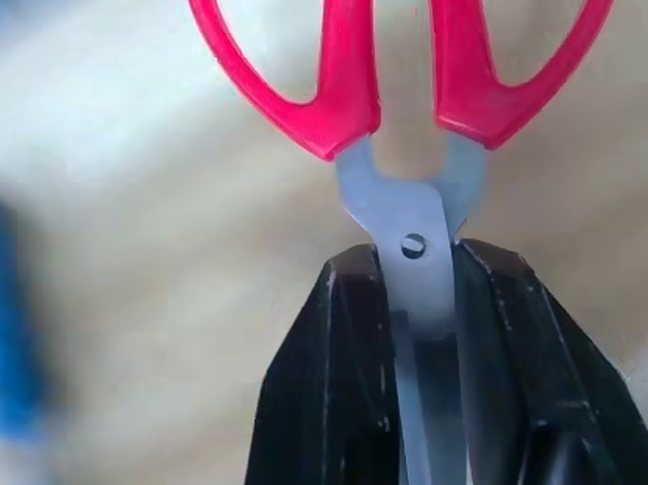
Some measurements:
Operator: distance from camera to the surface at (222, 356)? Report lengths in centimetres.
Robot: 17.2 cm from the camera.
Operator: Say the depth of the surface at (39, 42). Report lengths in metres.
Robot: Looks like 0.234 m.
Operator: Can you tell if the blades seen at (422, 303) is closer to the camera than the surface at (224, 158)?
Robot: Yes
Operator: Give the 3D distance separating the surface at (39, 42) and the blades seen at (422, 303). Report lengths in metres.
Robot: That's roughly 0.205 m.
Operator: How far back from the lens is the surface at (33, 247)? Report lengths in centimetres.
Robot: 20.5 cm.
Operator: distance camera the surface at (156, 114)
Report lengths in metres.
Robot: 0.206 m.
